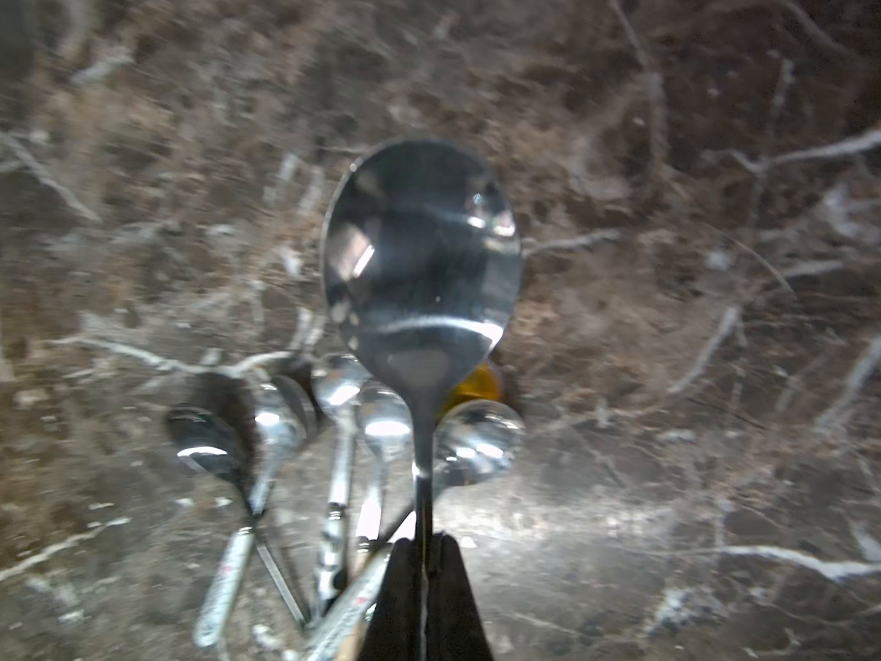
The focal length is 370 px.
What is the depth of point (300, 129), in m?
0.192
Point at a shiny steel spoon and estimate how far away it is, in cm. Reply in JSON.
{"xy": [338, 375], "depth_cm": 18.8}
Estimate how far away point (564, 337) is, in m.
0.175
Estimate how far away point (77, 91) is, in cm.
21.9
